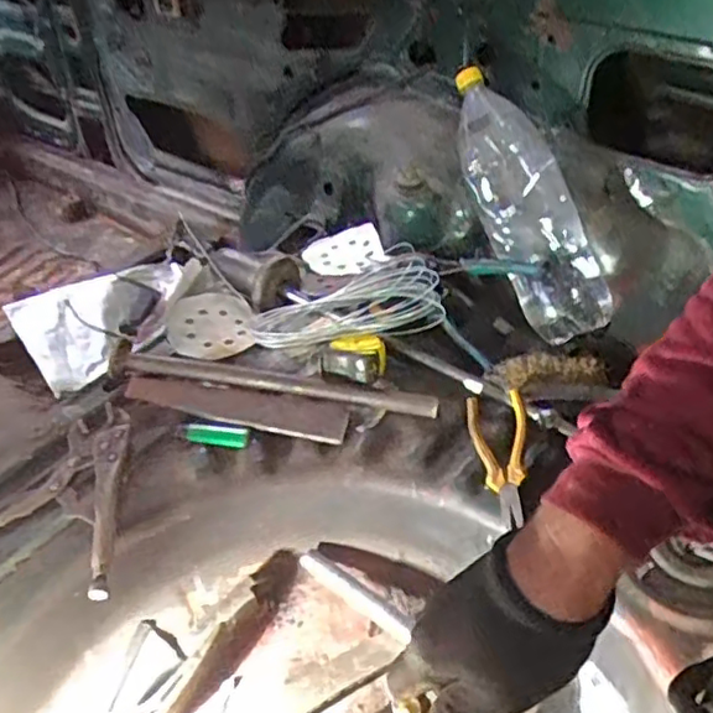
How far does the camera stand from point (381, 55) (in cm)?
100.3

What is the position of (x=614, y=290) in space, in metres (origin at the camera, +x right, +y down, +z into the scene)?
(0.316, -0.081, 0.889)

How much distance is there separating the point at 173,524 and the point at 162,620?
119mm

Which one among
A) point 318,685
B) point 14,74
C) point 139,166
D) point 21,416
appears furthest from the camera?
point 14,74

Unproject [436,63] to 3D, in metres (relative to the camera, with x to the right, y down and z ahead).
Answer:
(0.107, -0.391, 0.971)

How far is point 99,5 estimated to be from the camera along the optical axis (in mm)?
1586

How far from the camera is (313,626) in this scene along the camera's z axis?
77.9 cm

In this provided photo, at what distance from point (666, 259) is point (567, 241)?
133 millimetres

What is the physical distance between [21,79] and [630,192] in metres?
2.068

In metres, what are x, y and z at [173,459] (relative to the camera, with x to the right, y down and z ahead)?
(-0.197, 0.112, 0.784)

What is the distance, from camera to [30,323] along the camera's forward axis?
4.492ft

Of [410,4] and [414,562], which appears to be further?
[410,4]

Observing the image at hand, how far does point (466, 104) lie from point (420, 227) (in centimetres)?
15.1

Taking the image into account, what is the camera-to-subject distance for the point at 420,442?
77.8 cm

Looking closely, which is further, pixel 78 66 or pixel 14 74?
pixel 14 74

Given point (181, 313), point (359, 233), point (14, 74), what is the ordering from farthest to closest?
1. point (14, 74)
2. point (359, 233)
3. point (181, 313)

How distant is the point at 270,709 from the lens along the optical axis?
70.9 centimetres

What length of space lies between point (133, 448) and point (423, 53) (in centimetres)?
63.2

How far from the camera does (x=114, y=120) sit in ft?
6.028

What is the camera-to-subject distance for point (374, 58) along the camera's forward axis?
1.018 meters

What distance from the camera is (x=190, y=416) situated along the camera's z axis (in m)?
0.810

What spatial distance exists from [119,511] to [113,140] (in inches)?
55.22

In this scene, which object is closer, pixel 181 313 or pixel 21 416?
pixel 181 313
